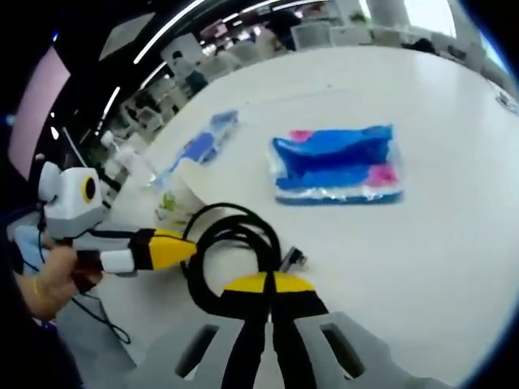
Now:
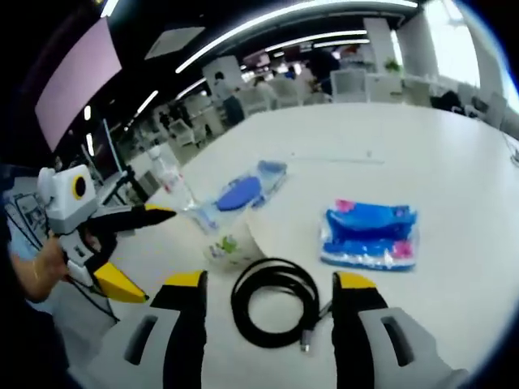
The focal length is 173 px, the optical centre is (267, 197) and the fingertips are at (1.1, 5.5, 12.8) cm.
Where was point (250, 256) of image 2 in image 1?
[192, 210]
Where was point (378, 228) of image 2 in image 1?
[344, 151]
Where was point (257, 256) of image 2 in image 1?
[198, 208]
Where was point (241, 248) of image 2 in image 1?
[181, 203]
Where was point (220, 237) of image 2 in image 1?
[162, 197]
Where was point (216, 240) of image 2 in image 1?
[160, 201]
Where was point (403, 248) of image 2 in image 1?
[383, 173]
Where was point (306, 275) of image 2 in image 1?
[260, 222]
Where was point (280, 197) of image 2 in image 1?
[233, 145]
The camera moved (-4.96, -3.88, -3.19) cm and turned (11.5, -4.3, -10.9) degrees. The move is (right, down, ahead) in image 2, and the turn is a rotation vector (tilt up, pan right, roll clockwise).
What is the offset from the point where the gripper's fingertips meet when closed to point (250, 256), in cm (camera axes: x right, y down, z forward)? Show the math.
Match in image 1: (192, 210)
Lens distortion: too large to triangulate
Estimated depth ~ 20.6 cm
Right of the camera ~ -2.0 cm
Down from the camera ~ 7.4 cm
Offset = (right, down, depth) - fingertips = (-2.0, 7.4, 20.6) - (1.1, 5.5, 12.8) = (-3.1, 1.9, 7.8) cm
Between the fingers? no
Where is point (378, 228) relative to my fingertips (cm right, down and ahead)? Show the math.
Match in image 1: (344, 151)
Lens distortion: too large to triangulate
Estimated depth ~ 18.2 cm
Right of the camera ~ 14.0 cm
Down from the camera ~ 3.9 cm
Offset = (right, down, depth) - fingertips = (14.0, 3.9, 18.2) - (1.1, 5.5, 12.8) = (12.9, -1.6, 5.4) cm
Between the fingers? no
